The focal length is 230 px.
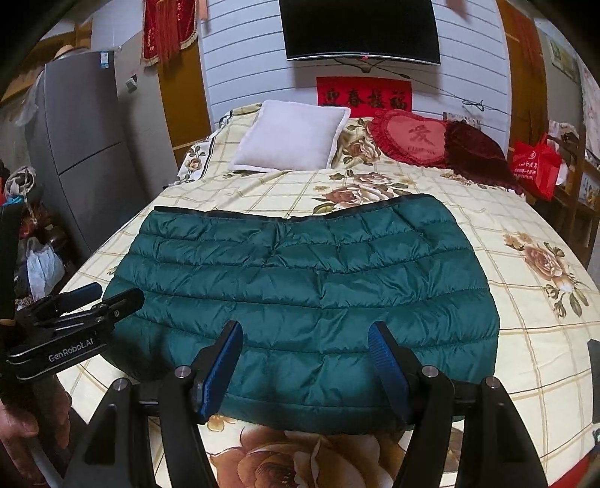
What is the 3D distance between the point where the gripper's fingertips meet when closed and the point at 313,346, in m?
0.048

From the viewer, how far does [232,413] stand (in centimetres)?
16.6

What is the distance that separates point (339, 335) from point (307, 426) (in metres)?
0.082

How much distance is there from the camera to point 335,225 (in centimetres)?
26.7

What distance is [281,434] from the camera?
17.4 centimetres

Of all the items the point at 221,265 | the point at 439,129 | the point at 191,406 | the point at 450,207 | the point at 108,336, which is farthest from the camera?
the point at 439,129

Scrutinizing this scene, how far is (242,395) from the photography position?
15.7 centimetres

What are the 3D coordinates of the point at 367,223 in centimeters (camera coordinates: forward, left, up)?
(25.4, -7.5, 4.9)

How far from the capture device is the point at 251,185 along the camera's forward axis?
0.665m

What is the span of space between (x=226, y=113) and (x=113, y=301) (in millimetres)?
1351

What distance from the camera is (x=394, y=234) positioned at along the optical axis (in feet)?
0.769

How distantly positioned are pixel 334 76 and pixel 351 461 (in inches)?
53.58

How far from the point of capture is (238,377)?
160 mm

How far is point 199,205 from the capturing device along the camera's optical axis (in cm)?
63.5

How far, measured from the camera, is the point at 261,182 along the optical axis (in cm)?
69.7

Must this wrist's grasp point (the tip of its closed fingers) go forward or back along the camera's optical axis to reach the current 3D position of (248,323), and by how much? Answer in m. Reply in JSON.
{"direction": "forward", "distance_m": 0.054}

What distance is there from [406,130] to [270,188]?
77.4cm

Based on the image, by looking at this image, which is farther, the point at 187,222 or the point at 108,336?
the point at 187,222

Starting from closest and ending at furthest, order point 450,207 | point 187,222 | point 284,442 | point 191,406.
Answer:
point 191,406 → point 284,442 → point 187,222 → point 450,207

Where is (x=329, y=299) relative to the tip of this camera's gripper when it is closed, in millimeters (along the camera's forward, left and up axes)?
(66, -23, 8)

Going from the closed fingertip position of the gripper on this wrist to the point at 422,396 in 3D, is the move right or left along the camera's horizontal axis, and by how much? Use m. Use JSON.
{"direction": "right", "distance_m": 0.041}

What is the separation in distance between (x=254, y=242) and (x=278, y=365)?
150mm

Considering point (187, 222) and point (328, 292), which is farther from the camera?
point (187, 222)

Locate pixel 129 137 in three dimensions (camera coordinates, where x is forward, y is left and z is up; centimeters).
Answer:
(117.3, 129.8, 97.1)

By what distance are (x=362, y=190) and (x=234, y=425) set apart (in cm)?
60.0

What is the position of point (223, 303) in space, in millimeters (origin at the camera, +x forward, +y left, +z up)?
(199, 71, -33)

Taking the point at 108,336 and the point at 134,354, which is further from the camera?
the point at 134,354
